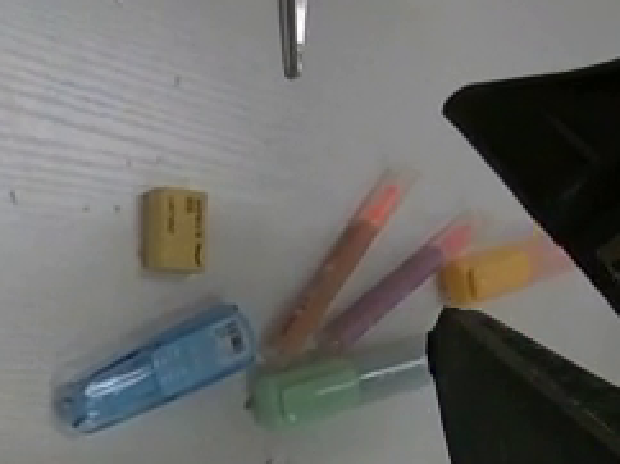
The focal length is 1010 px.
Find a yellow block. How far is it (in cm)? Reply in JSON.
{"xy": [172, 211], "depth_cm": 39.3}
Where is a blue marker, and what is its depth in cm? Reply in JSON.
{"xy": [206, 347], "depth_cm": 39.2}
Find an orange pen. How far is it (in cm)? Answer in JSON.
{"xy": [303, 319], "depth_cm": 42.7}
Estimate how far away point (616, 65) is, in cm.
30.0
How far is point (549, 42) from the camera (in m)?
0.542
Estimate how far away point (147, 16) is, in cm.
40.9
